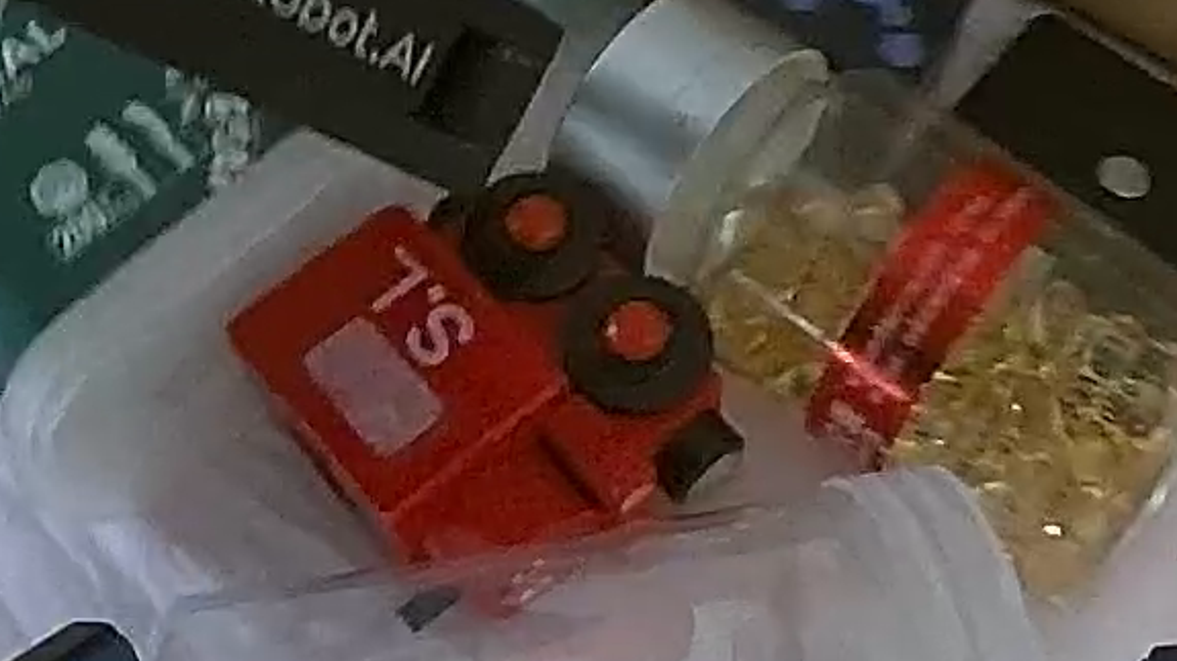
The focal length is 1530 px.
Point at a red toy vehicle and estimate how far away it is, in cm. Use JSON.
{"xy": [480, 373], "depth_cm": 18.6}
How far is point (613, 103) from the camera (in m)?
0.197
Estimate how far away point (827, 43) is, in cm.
21.7
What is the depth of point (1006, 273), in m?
0.178
